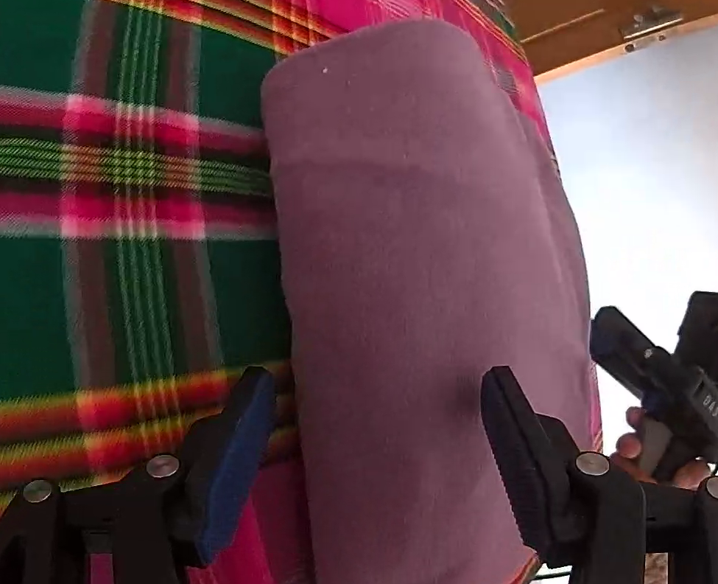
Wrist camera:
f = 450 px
Q: Next: the plaid bedspread @ (x=18, y=120) or the purple garment @ (x=423, y=282), which is closer to the camera? Tell me briefly.
A: Going with the plaid bedspread.
Q: What's the 3D distance the plaid bedspread @ (x=18, y=120) to the purple garment @ (x=423, y=282)? Round it. Tell me briefly.
A: About 12 cm, straight-line.
Q: The surface at (x=699, y=270) is how far from the camera? Round it. Tell me briefly.
A: Looks like 102 cm.
Q: Given the surface at (x=662, y=134) and the surface at (x=399, y=541), return the one closer to the camera. Answer in a sentence.
A: Pretty sure it's the surface at (x=399, y=541).
Q: Compute the norm of the vector from the surface at (x=356, y=44) to the surface at (x=662, y=134). Round it. Answer in a sentence.
A: I get 136 cm.
Q: Need the closer of the surface at (x=356, y=44) and the surface at (x=68, y=302) to the camera. Tell me briefly.
A: The surface at (x=68, y=302), by the look of it.
Q: How far is the surface at (x=382, y=525) to the surface at (x=68, y=302)? Round it. Tell me briefly.
A: Best guess: 10 cm.
